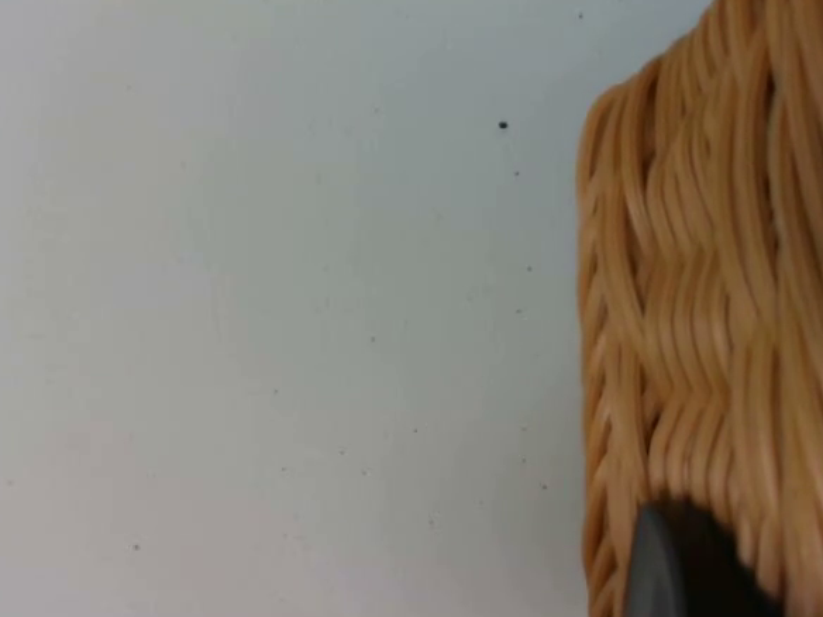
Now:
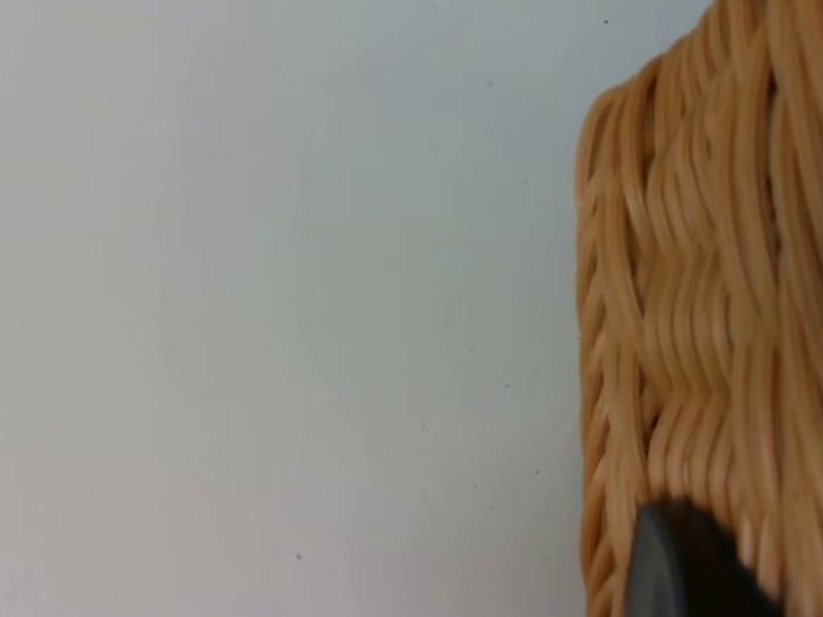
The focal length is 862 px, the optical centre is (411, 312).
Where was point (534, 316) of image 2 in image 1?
[408, 265]
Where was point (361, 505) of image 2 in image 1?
[216, 487]
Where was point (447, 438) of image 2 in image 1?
[313, 407]
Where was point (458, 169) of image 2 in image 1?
[308, 108]
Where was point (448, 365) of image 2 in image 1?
[310, 327]
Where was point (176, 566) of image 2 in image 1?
[0, 573]
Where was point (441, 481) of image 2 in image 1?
[309, 453]
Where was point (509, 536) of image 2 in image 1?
[391, 505]
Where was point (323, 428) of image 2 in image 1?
[165, 409]
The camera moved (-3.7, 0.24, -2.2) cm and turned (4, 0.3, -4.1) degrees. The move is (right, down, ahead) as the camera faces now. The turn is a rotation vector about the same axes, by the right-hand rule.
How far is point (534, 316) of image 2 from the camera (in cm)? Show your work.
Same point in image 1: (408, 265)
Lens distortion: small
With the camera's turn undone = (408, 265) rotated by (-4, -0.3, 4.1) degrees = (405, 325)
Disparity in x = 405 - 534 = -129 px
Pixels from centre = 405 - 411 = -6 px
Depth = (focal length * move right - pixels from centre * move ahead) / disparity = (862 * (-3.7) - (-6) * (-2.2)) / (-129) = (-3189.4 - 13.2) / (-129) = -3202.6 / (-129) = 24.8 cm
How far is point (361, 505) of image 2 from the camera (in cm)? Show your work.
Same point in image 1: (216, 487)
Lens distortion: small
With the camera's turn undone = (216, 487) rotated by (-4, -0.3, 4.1) degrees = (194, 536)
Disparity in x = 194 - 361 = -167 px
Pixels from centre = 194 - 411 = -217 px
Depth = (focal length * move right - pixels from centre * move ahead) / disparity = (862 * (-3.7) - (-217) * (-2.2)) / (-167) = (-3189.4 - 477.4) / (-167) = -3666.8 / (-167) = 22.0 cm
